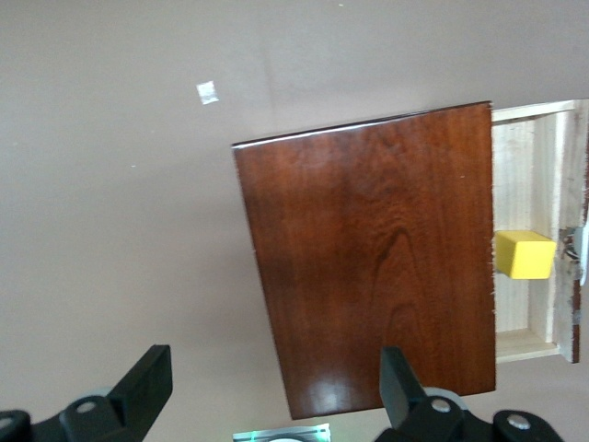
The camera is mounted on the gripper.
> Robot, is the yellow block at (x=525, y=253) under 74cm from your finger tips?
yes
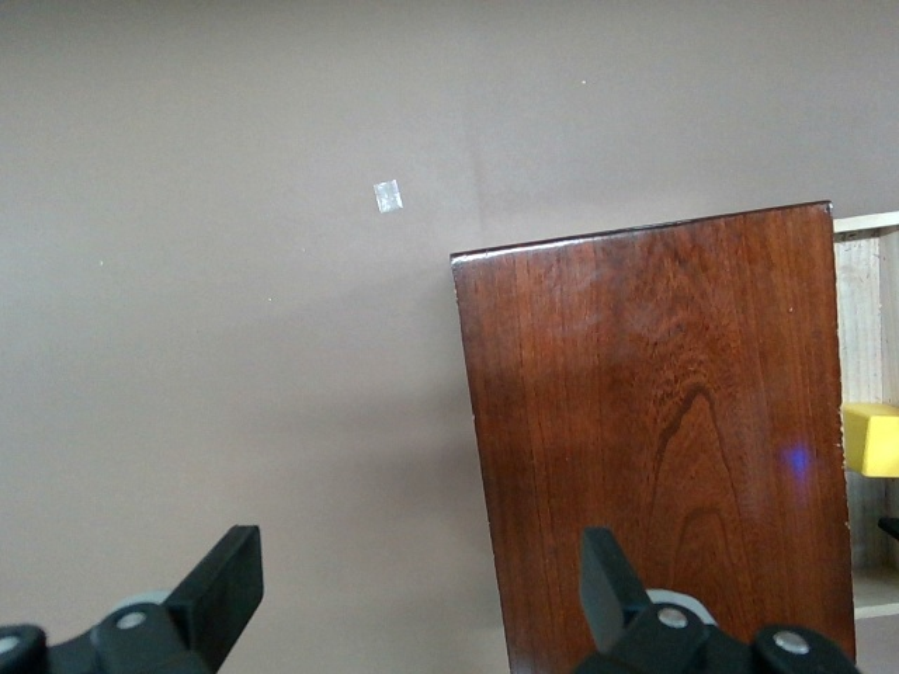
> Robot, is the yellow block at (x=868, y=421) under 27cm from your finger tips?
no
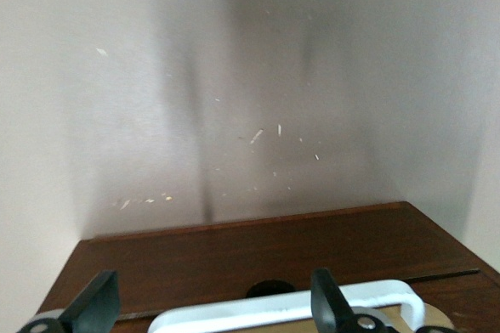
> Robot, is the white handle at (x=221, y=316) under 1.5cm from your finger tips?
no
